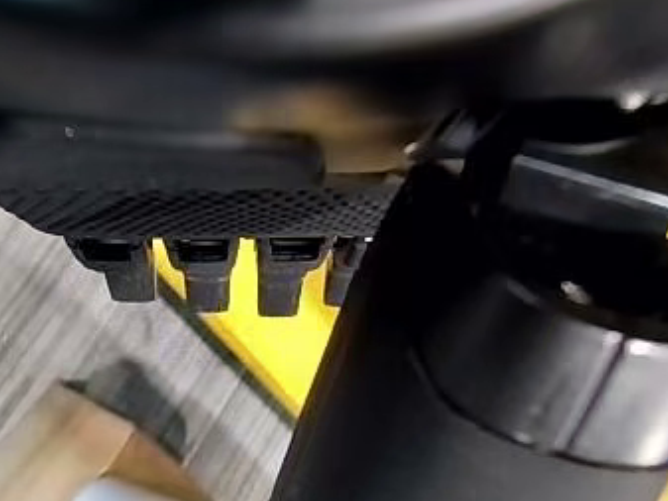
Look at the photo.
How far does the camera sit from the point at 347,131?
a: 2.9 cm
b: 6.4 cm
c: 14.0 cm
b
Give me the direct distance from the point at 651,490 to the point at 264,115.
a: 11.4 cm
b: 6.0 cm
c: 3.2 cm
b
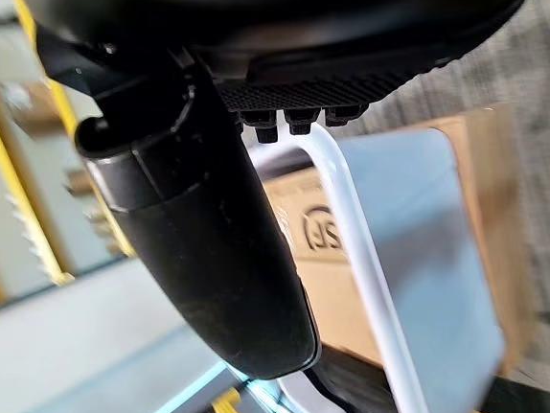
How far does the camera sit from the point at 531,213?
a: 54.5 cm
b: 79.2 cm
a
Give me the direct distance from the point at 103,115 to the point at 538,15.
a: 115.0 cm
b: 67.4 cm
b
